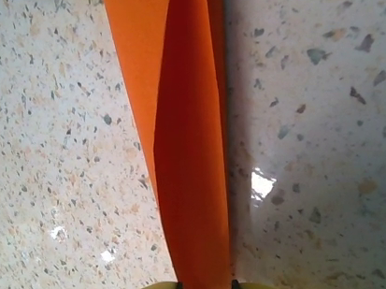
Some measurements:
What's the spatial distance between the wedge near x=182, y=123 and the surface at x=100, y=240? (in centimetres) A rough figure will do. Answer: 7
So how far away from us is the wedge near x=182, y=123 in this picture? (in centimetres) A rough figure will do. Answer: 9
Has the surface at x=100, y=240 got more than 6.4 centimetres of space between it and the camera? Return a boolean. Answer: True
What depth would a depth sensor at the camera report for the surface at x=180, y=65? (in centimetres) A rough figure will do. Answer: 9
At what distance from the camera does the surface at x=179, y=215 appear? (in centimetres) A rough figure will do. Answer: 10
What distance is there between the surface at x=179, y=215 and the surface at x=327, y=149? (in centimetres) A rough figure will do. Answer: 4
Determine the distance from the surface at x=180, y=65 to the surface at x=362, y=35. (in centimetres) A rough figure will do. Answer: 4
